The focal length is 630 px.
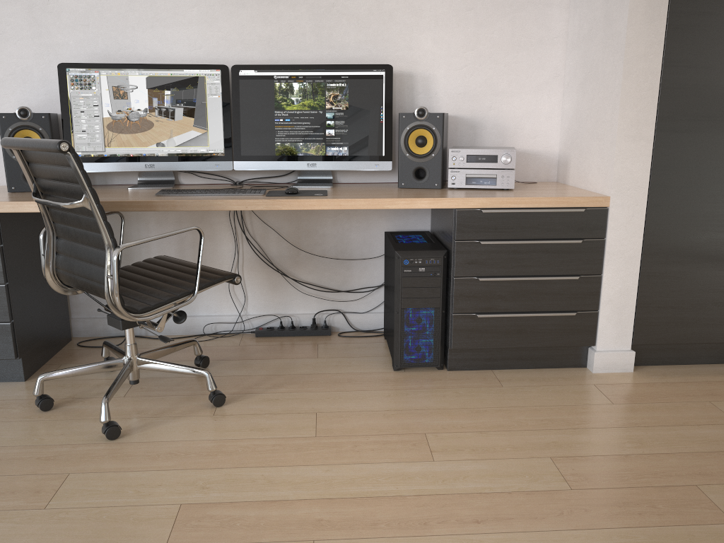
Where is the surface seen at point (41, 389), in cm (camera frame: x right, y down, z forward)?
(-117, 43, 230)

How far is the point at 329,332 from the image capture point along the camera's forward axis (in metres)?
3.12

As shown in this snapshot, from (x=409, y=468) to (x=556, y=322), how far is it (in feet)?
3.38

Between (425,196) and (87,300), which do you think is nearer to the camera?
(425,196)

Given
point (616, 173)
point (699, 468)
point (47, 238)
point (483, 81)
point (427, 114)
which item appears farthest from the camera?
point (483, 81)

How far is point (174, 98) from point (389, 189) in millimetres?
1028

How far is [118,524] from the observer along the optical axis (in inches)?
66.0

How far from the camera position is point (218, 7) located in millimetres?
2800

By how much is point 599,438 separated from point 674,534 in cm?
50

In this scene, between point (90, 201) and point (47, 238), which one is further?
point (47, 238)

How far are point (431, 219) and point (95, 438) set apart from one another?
1727 millimetres

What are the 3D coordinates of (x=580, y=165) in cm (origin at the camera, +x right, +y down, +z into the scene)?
(97, -47, 280)

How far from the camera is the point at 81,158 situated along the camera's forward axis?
2732mm

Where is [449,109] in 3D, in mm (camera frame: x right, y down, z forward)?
(414, -765, 2969)

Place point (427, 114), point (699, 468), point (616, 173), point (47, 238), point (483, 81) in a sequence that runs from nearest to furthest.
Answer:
1. point (699, 468)
2. point (47, 238)
3. point (616, 173)
4. point (427, 114)
5. point (483, 81)

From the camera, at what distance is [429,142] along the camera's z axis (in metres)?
2.74

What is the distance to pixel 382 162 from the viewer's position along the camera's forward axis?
2.81 metres

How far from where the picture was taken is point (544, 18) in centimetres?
290

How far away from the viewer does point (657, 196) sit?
2517mm

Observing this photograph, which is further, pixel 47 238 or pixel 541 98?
pixel 541 98

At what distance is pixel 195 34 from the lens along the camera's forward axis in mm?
2821

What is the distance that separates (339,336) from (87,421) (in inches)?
49.2

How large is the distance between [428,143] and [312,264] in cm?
83
